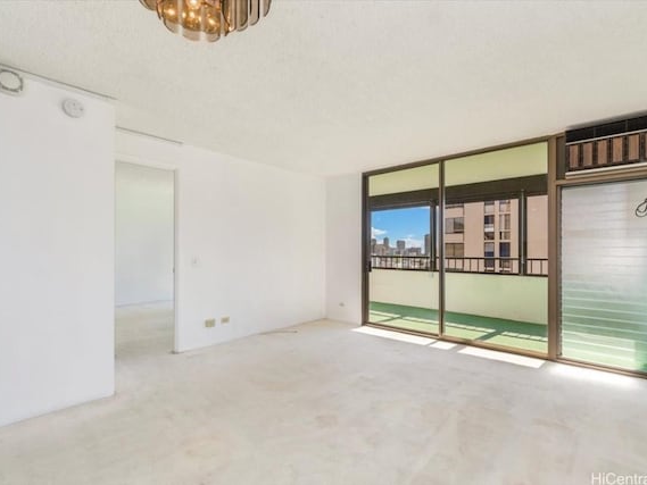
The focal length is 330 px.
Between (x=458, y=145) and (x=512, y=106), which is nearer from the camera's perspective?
(x=512, y=106)

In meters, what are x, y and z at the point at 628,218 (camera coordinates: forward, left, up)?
(3.34, -3.08, 0.24)

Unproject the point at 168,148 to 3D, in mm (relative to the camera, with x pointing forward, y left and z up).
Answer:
(3839, 1820, 1111)

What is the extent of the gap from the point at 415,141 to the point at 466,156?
3.04 ft

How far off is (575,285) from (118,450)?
14.4ft

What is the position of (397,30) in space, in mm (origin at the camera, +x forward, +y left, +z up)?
(1857, -418, 1203)

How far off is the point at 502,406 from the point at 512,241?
3.31m

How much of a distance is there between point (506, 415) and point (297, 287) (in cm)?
353

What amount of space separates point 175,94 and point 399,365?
335cm

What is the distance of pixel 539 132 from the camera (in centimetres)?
360

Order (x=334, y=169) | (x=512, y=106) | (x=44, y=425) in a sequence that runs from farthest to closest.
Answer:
1. (x=334, y=169)
2. (x=512, y=106)
3. (x=44, y=425)

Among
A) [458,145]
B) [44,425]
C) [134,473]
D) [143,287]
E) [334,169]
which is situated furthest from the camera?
[143,287]

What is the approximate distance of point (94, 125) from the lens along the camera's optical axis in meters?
2.69

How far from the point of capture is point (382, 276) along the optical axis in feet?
20.7

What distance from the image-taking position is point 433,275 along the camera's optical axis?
512 centimetres

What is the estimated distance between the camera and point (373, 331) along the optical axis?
4992 millimetres

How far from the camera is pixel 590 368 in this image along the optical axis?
3.44 m

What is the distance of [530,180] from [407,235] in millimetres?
2055

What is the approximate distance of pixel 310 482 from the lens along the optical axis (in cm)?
175

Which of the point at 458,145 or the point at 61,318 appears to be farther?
the point at 458,145

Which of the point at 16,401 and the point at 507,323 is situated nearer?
the point at 16,401

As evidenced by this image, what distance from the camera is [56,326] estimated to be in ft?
8.18

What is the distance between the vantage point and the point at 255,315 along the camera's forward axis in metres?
4.77
